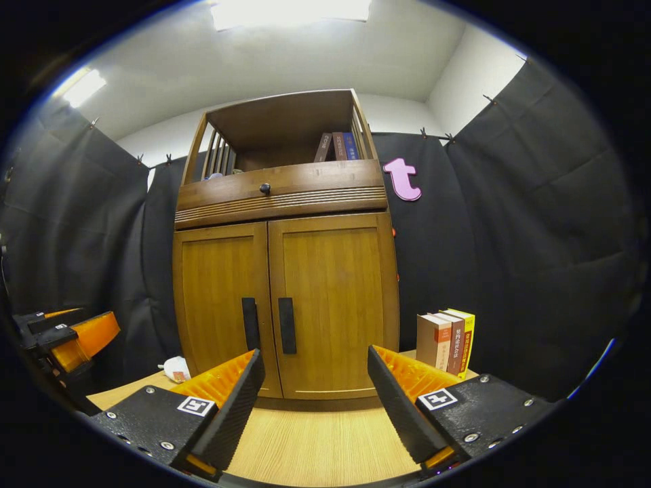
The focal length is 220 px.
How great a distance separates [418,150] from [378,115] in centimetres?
101.7

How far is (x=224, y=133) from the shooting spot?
793 millimetres

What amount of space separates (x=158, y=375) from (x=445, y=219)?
5.316 feet

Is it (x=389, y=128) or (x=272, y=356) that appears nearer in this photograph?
(x=272, y=356)

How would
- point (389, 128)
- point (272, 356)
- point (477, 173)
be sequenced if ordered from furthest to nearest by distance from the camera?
1. point (389, 128)
2. point (477, 173)
3. point (272, 356)

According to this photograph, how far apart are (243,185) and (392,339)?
0.578 metres

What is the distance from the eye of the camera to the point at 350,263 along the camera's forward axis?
1.569ft

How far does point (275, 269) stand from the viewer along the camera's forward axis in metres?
0.487

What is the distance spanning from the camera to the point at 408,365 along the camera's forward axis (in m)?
0.108

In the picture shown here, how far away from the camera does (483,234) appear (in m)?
0.973

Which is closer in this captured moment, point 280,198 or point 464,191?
point 280,198

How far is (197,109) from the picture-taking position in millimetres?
1739

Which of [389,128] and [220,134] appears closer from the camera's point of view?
[220,134]

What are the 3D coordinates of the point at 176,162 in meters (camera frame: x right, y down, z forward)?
(-1.020, -0.661, 1.143)

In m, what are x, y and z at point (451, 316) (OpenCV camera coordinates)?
(0.389, 0.244, 0.547)

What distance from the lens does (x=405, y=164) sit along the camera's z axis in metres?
1.137

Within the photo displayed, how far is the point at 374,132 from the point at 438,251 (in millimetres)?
917

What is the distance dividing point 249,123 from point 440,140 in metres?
1.261

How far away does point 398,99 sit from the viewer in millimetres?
1866

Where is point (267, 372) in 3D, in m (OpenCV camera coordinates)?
(-0.143, 0.375, 0.450)

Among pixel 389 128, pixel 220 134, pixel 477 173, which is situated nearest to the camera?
pixel 220 134

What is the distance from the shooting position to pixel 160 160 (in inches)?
47.38

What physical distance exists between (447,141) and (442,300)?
4.030ft
